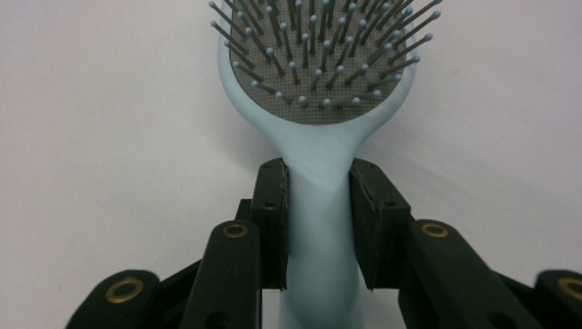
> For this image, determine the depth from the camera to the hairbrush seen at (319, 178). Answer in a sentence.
The hairbrush seen at (319, 178) lies at roughly 3.5 inches from the camera.
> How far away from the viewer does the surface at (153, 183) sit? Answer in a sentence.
The camera depth at the surface at (153, 183) is 5.5 inches.
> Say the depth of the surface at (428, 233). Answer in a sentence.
The surface at (428, 233) appears at a camera distance of 2.6 inches.
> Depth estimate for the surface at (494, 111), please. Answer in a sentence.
In camera coordinates, the surface at (494, 111) has a depth of 5.8 inches.
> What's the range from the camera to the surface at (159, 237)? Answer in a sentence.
The camera depth at the surface at (159, 237) is 5.2 inches.
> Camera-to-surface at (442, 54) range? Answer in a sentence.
The picture puts the surface at (442, 54) at a depth of 6.3 inches.
